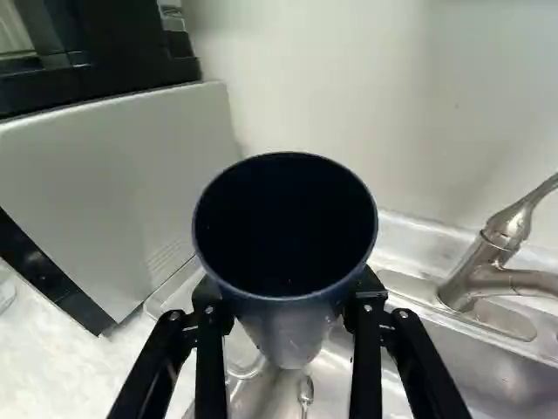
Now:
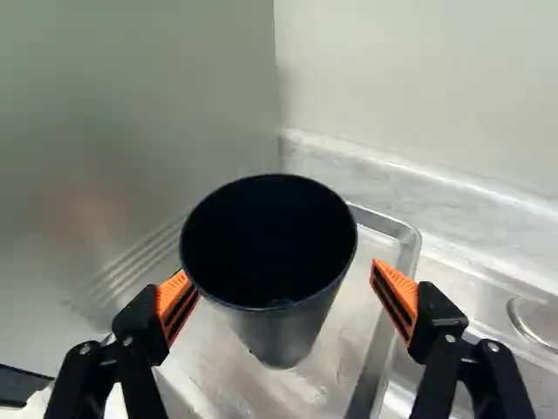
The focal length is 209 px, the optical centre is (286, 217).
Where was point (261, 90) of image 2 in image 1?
[228, 161]
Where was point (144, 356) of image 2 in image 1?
on the gripper
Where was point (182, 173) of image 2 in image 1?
[185, 209]
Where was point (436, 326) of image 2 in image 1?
on the gripper
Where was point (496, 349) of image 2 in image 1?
on the gripper
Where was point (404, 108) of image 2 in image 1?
hidden
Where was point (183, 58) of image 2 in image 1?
[187, 158]
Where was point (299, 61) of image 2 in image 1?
[251, 140]
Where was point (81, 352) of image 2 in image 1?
on the gripper
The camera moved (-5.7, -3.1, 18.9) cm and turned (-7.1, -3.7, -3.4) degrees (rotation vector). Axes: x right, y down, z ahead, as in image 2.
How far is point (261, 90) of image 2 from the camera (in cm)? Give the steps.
In image 1: (228, 161)
Lens distortion: small
Corrected for the turn = (228, 161) rotated by (7.1, 3.7, 3.4) degrees = (244, 130)
Shift in y = 130 - 90 = 40 px
Pixels from centre = 130 - 217 = -87 px
Depth = (focal length * move down - pixels from centre * move ahead) / shift = (209 * (-3.1) - (-87) * 18.9) / 40 = (-647.9 - (-1644.3)) / 40 = 996.4 / 40 = 24.9 cm
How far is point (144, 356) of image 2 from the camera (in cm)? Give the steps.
In image 1: it moves with the camera, so can't triangulate
Depth: about 9.5 cm
